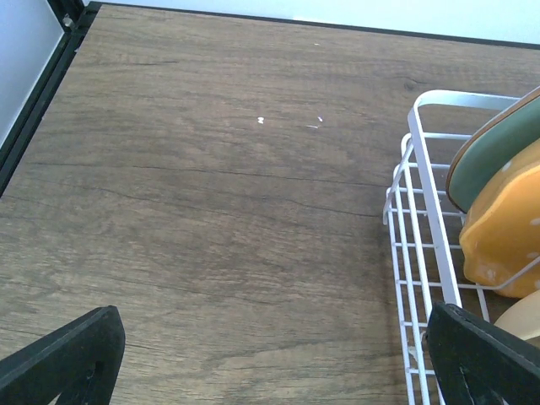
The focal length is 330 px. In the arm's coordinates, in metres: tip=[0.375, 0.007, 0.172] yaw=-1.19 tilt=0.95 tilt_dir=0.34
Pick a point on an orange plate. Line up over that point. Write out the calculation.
Orange plate: pixel (506, 228)
Where the gripper would land: (262, 365)
Error right in the image ≈ 0.152 m
Error up in the image ≈ 0.073 m
Image right, in the arm's axes = (cos(yaw), sin(yaw)) = (cos(-1.19), sin(-1.19)) = (0.372, -0.928)
Image up, in the arm's axes = (-sin(yaw), cos(yaw)) = (0.928, 0.372)
Move = error right × image right + error up × image up = 0.152 × (0.372, -0.928) + 0.073 × (0.928, 0.372) = (0.124, -0.114) m
Target = tip + move = (0.375, 0.007) + (0.124, -0.114) = (0.499, -0.107) m
Length of the move = √(0.124² + (-0.114)²) = 0.168 m
Lined up to begin with (within 0.02 m)? 0.168 ≥ 0.02, so no
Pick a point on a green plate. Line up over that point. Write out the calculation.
Green plate: pixel (494, 148)
Where the gripper would land: (262, 365)
Error right in the image ≈ 0.134 m
Error up in the image ≈ 0.109 m
Image right, in the arm's axes = (cos(yaw), sin(yaw)) = (cos(-1.19), sin(-1.19)) = (0.372, -0.928)
Image up, in the arm's axes = (-sin(yaw), cos(yaw)) = (0.928, 0.372)
Move = error right × image right + error up × image up = 0.134 × (0.372, -0.928) + 0.109 × (0.928, 0.372) = (0.151, -0.084) m
Target = tip + move = (0.375, 0.007) + (0.151, -0.084) = (0.526, -0.077) m
Length of the move = √(0.151² + (-0.084)²) = 0.173 m
Lined up to begin with (within 0.02 m)? 0.173 ≥ 0.02, so no
